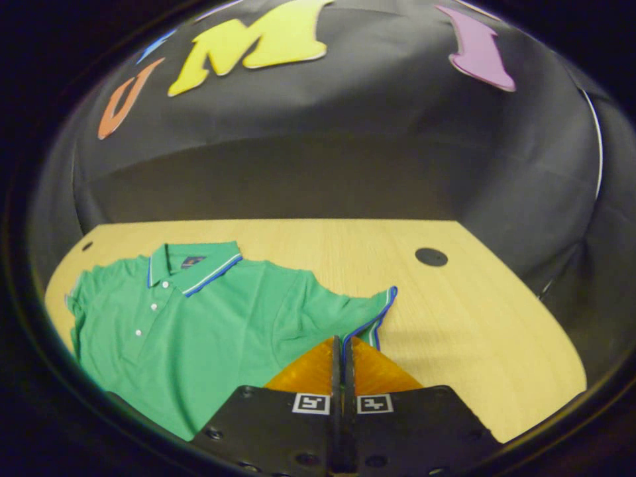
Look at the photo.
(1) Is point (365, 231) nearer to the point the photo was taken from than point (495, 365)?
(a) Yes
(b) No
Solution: b
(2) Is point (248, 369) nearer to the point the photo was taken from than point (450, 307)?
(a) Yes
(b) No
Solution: a
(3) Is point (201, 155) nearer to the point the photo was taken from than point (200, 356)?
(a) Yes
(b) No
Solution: b
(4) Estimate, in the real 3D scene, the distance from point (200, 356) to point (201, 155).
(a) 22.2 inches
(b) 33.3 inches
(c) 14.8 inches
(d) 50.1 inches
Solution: c
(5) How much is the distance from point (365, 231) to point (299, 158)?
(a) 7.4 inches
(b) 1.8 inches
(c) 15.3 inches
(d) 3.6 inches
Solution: a
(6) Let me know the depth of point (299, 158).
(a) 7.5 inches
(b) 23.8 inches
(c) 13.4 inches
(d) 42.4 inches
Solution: c
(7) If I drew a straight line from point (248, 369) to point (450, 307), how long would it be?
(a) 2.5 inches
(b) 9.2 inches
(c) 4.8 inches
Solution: b
